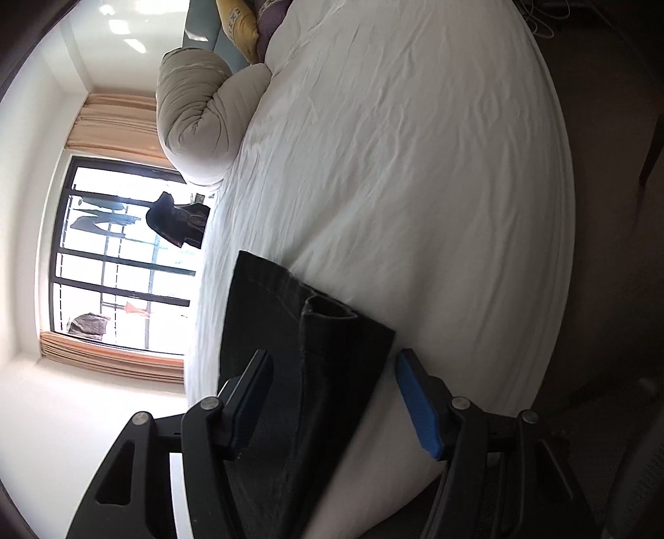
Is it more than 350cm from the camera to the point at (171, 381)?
No
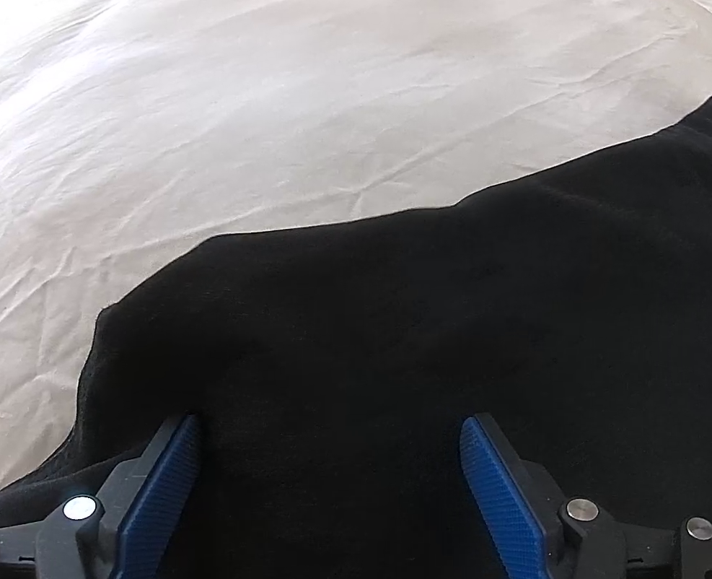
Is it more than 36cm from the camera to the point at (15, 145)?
No
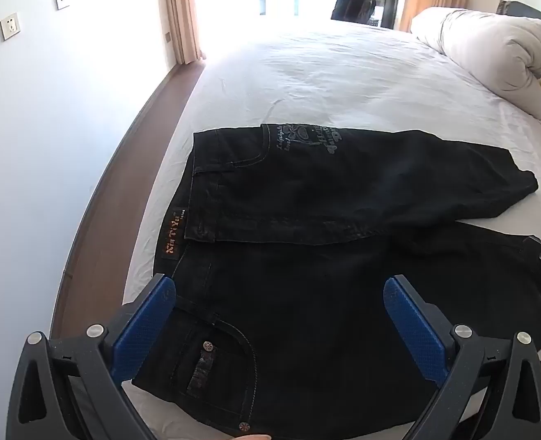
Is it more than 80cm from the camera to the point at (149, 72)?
Yes
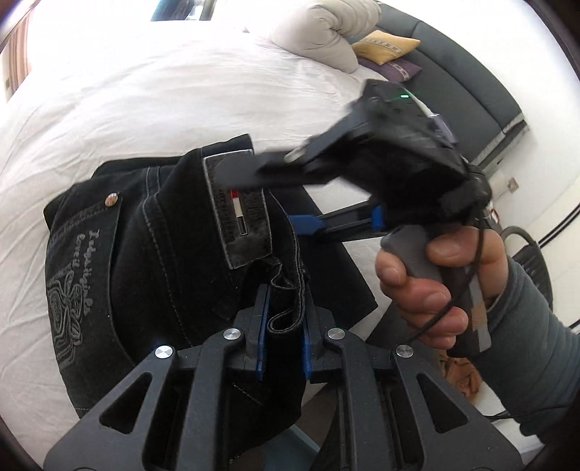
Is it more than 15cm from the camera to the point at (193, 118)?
Yes
